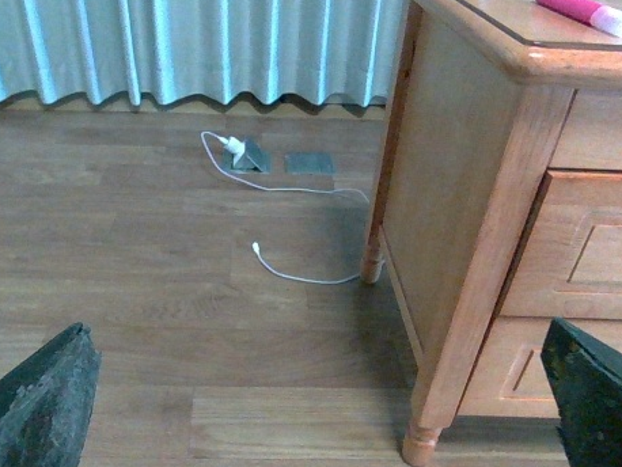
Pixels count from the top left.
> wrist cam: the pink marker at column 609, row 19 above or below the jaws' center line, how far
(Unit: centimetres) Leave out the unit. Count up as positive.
0.8
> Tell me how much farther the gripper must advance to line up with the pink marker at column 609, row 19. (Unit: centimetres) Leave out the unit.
34.1
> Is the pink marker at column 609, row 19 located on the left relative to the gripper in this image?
Nope.
